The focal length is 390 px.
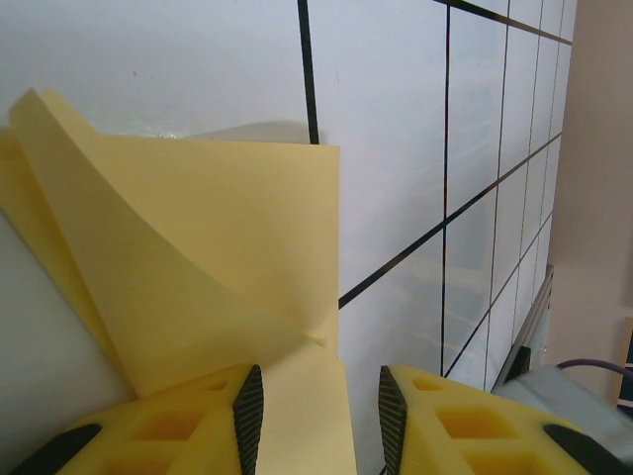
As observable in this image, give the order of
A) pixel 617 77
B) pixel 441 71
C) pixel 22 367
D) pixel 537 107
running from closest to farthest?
pixel 22 367 < pixel 441 71 < pixel 537 107 < pixel 617 77

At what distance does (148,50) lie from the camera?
69 millimetres

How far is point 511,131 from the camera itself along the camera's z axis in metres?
0.284

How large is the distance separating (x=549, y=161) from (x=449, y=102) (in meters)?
0.327

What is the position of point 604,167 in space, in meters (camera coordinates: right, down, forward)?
(0.387, -0.096, 0.516)

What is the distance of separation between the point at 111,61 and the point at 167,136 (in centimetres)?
1.5

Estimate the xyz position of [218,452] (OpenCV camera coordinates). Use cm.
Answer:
(-1.6, 3.5, 6.4)

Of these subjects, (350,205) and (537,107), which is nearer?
(350,205)

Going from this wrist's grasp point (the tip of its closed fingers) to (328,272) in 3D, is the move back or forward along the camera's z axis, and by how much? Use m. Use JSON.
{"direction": "forward", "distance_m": 0.027}

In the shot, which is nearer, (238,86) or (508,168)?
(238,86)

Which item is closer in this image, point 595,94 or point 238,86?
point 238,86

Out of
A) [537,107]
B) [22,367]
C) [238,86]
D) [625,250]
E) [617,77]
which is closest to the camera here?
[22,367]

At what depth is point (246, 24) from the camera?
8.5 centimetres

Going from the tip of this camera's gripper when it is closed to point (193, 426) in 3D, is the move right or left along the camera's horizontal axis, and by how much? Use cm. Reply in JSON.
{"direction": "left", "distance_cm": 2.3}

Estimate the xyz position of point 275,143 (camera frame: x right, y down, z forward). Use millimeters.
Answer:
(-10, -23, 95)

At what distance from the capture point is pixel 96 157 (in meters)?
0.063

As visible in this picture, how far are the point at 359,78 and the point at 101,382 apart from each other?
4.17 inches

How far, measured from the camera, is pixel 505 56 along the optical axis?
0.246m

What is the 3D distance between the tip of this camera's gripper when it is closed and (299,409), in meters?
0.029

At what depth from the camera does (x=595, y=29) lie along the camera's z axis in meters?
0.471

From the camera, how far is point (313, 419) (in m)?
0.124

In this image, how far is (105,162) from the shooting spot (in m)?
0.064

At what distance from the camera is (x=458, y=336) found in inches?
9.72

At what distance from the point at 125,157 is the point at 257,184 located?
3.1 centimetres

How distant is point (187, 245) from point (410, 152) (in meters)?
0.108

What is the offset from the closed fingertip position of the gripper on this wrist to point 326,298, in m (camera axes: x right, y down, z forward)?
(0.002, -0.016, 0.028)

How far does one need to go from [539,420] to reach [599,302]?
649mm
